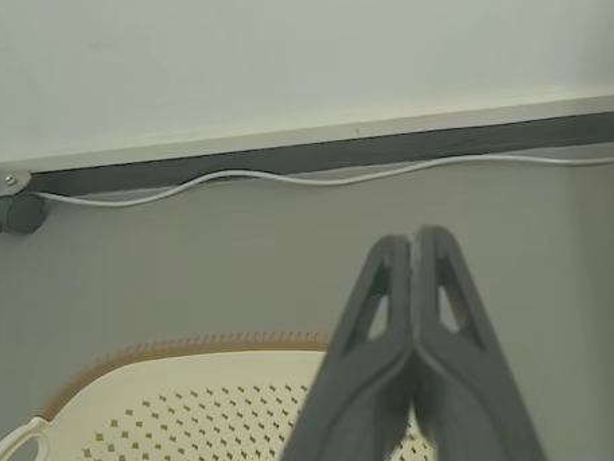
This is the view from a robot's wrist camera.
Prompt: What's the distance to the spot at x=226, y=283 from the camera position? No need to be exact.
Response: About 30 inches

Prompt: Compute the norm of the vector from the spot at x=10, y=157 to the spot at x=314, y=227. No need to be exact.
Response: About 17 inches

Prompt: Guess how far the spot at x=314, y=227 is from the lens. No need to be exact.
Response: About 31 inches

